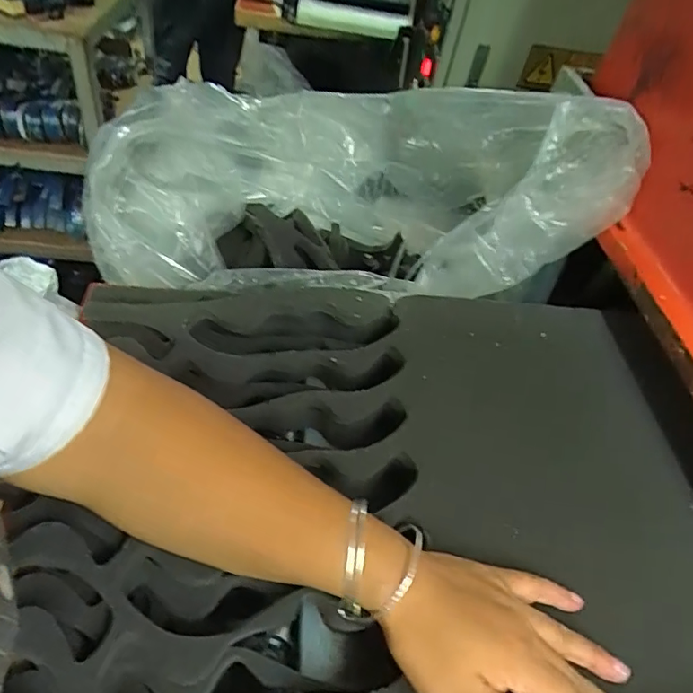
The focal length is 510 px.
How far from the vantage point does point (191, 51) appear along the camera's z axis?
1816 millimetres

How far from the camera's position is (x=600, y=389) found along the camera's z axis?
47.4 centimetres

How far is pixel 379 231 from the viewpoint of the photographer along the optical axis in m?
0.779

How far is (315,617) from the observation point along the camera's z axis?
0.367m

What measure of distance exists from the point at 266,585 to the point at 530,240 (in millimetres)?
414

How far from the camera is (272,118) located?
0.611 m

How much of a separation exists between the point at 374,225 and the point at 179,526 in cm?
57.3

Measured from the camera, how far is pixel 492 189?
2.307 feet

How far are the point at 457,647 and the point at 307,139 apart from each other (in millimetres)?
576

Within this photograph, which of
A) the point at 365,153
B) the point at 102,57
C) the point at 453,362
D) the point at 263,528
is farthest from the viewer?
the point at 102,57

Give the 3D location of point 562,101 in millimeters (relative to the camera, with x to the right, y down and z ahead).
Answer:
(222, -252, 529)

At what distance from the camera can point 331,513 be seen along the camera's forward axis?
1.034ft

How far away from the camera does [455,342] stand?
493mm

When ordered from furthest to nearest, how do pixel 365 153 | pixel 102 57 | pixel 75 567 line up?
pixel 102 57 > pixel 365 153 > pixel 75 567

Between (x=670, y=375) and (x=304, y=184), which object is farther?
(x=304, y=184)

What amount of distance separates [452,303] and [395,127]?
0.785ft

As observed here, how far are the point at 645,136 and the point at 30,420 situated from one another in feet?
1.901

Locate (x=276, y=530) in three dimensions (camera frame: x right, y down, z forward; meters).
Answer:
(-0.041, 0.109, 0.304)

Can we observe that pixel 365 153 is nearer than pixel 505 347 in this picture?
No

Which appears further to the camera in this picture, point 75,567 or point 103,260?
point 103,260

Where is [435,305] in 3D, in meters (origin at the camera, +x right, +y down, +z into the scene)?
(0.090, -0.041, 0.518)

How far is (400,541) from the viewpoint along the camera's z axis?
320mm

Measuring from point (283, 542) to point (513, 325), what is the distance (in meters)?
0.324
